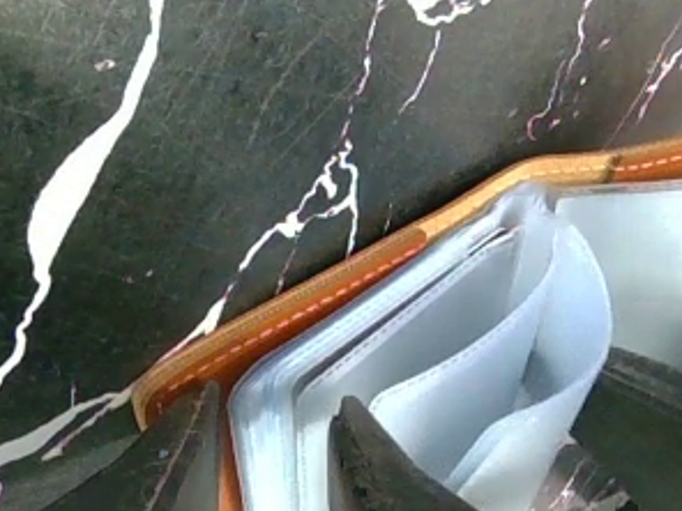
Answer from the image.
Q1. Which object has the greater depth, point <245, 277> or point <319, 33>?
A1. point <245, 277>

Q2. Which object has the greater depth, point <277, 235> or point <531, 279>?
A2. point <531, 279>

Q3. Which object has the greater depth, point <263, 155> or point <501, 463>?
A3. point <501, 463>

